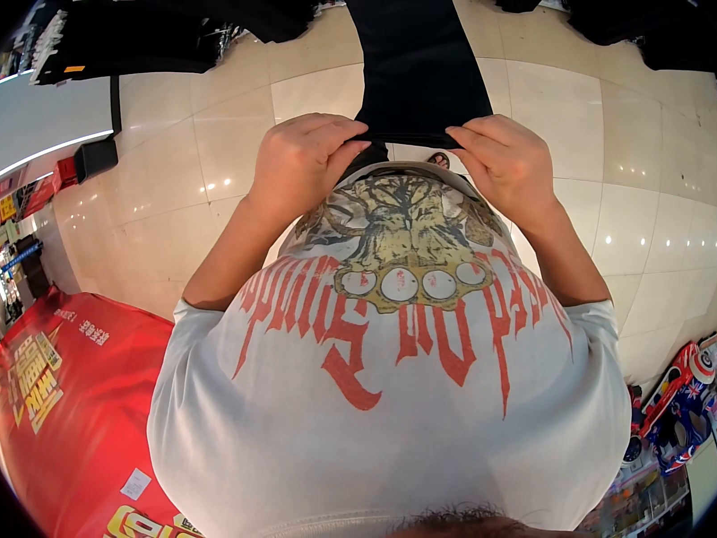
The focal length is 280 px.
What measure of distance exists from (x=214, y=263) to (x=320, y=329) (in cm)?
20.1

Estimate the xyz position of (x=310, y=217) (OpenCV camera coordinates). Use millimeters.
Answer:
(-59, -62, 328)

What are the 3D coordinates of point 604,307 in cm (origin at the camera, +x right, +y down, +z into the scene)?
(31.4, 5.3, 24.1)

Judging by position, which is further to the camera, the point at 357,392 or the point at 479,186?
the point at 479,186

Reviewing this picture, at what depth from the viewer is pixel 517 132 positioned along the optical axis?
0.196 metres

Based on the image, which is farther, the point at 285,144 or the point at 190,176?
the point at 190,176

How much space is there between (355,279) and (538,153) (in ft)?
0.634

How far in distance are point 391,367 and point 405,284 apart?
68 millimetres

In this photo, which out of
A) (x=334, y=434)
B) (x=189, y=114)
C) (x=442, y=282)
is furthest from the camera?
(x=189, y=114)

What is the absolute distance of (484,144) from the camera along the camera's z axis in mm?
210

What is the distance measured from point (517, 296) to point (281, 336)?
171 mm

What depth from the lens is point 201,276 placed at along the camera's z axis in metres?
0.309

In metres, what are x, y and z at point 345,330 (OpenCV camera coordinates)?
(-0.008, 0.038, 0.166)

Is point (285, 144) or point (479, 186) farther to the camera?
point (479, 186)

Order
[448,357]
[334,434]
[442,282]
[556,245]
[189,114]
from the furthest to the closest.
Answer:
[189,114] → [556,245] → [442,282] → [448,357] → [334,434]

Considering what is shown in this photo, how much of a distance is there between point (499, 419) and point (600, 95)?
1698 mm

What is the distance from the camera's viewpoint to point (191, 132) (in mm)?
1435

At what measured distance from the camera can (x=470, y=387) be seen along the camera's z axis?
13.3 centimetres

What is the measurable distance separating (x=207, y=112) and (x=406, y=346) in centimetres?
190.8

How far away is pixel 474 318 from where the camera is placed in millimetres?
167

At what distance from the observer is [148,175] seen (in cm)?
164.9

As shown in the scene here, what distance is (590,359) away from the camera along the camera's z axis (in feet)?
0.509

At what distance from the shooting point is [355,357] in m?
0.151
